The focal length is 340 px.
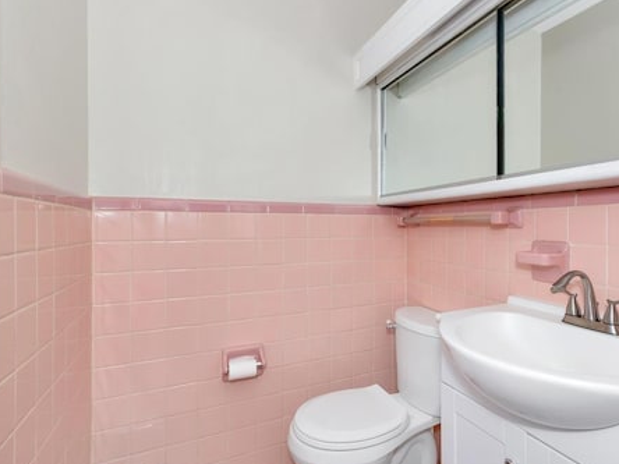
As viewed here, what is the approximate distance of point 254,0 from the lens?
1.46 meters

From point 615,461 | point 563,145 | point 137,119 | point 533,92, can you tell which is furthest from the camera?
point 137,119

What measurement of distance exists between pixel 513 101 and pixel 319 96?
2.73ft

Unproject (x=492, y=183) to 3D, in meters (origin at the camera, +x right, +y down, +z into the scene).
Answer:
(0.57, -0.15, 0.98)

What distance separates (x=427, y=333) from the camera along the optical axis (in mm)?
1262

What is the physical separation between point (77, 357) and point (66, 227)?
15.4 inches

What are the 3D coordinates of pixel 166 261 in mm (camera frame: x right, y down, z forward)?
(-506, 105, 1372)

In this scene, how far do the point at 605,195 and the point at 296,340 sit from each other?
1.24 metres

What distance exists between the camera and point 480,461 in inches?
33.7

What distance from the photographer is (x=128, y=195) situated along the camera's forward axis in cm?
135

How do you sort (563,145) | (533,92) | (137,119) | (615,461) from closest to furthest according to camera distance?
(615,461), (563,145), (533,92), (137,119)

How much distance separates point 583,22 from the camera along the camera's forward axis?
33.2 inches

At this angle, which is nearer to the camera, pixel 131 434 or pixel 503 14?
pixel 503 14

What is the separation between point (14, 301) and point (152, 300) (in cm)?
71

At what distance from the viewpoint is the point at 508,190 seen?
3.11 feet

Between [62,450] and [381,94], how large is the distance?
66.1 inches

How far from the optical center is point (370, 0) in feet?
5.34

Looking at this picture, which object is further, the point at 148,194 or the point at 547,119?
the point at 148,194

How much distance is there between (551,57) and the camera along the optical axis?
942 millimetres

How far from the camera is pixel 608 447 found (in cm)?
56

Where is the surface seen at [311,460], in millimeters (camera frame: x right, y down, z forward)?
(18, 714, 1106)

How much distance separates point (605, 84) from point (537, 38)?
0.26 meters
